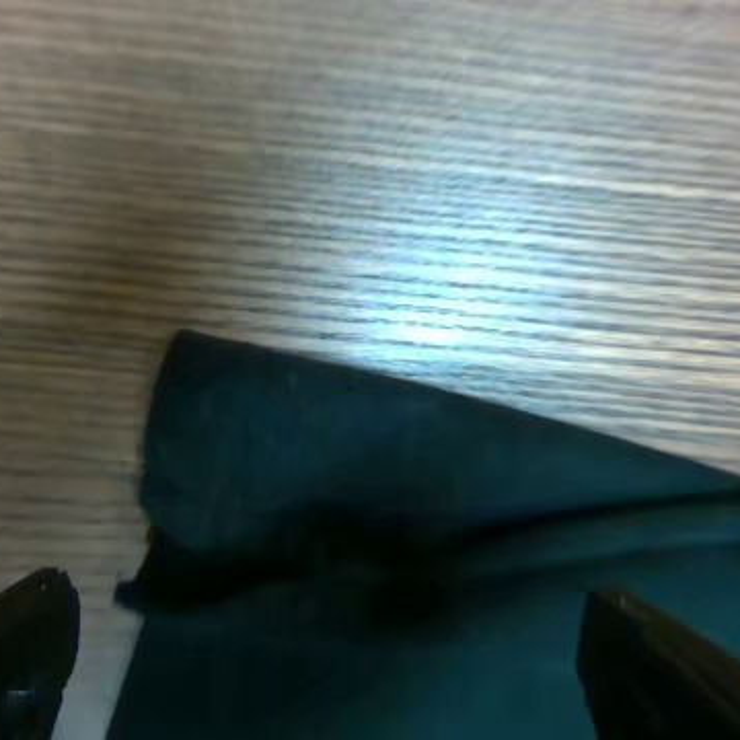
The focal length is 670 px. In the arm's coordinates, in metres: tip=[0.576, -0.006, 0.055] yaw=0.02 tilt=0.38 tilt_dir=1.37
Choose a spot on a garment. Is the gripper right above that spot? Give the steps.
Garment: at (397, 523)
Where the gripper would land: (308, 504)
Offset right in the image ~ 0.020 m
Offset up in the image ~ -0.004 m
Image right, in the arm's axes = (cos(yaw), sin(yaw)) = (cos(0.02), sin(0.02)) = (1.000, 0.020)
Image up, in the arm's axes = (-sin(yaw), cos(yaw)) = (-0.020, 1.000)
Move = offset right * image right + offset up * image up = 0.020 * (1.000, 0.020) + (-0.004) * (-0.020, 1.000) = (0.020, -0.004) m
New position = tip + move = (0.576, -0.006) + (0.020, -0.004) = (0.596, -0.010) m
Length of the move = sqrt(0.020**2 + (-0.004)**2) = 0.02040 m
Lined up (within 0.02 m)? 0.02040 >= 0.02, so no
